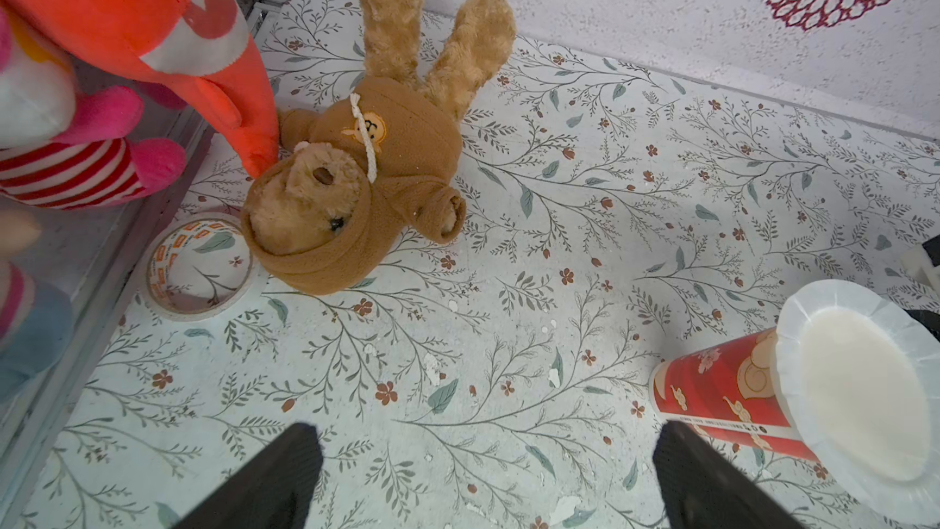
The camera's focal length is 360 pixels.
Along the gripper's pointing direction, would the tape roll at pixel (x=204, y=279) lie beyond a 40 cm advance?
no

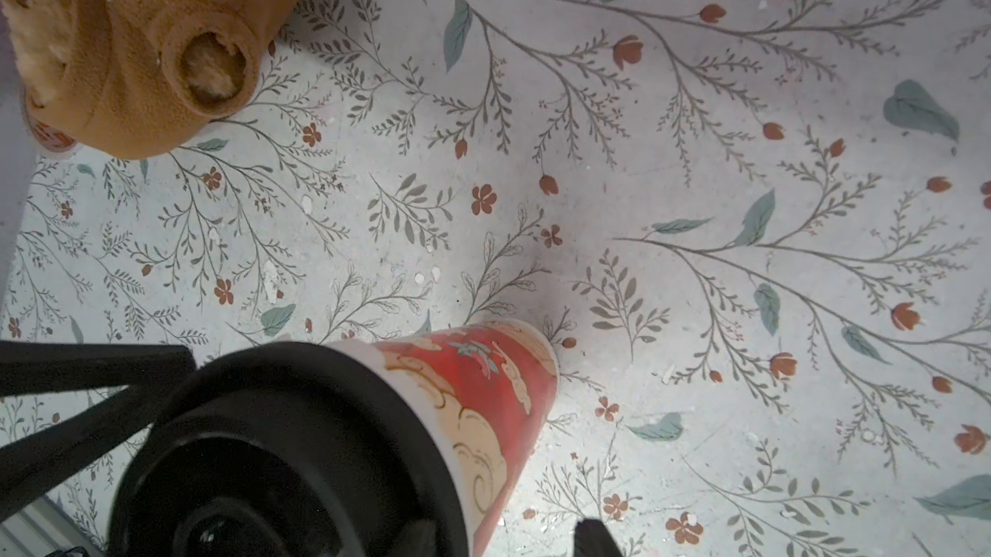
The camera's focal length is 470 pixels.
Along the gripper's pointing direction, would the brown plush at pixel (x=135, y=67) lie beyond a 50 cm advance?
no

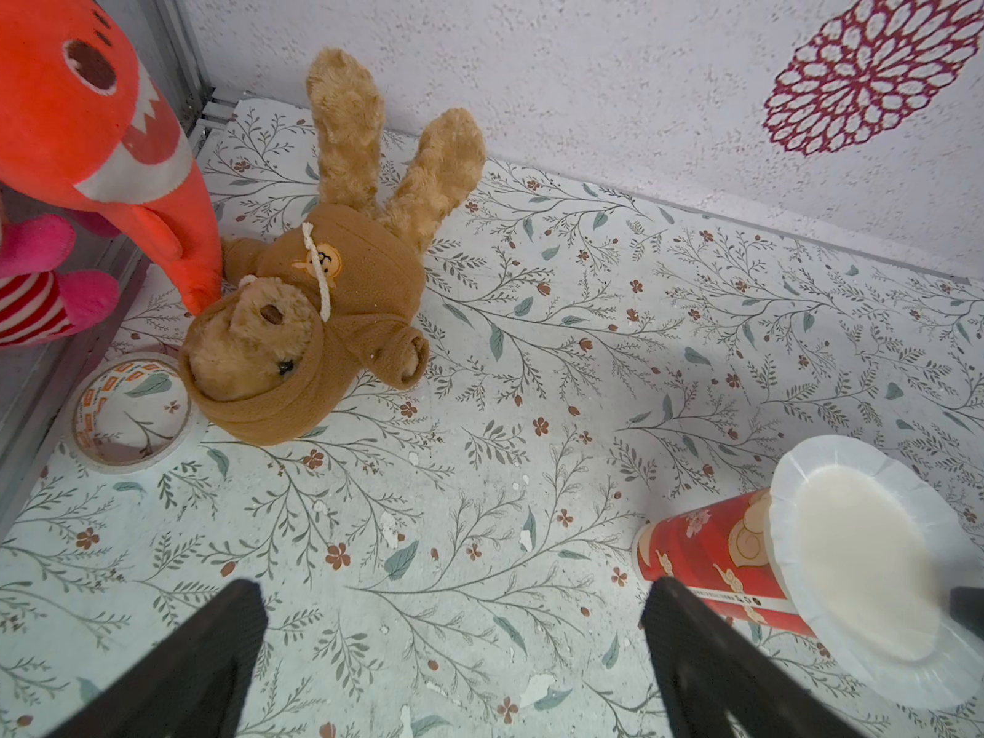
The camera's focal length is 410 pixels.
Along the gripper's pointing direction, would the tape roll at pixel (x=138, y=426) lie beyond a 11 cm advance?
yes

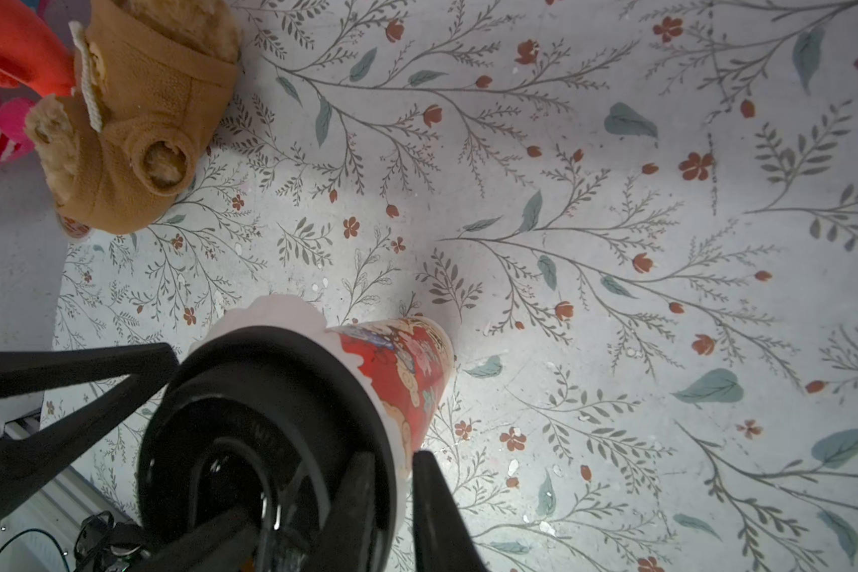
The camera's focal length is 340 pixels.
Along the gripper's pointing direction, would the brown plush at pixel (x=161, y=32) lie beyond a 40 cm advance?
no

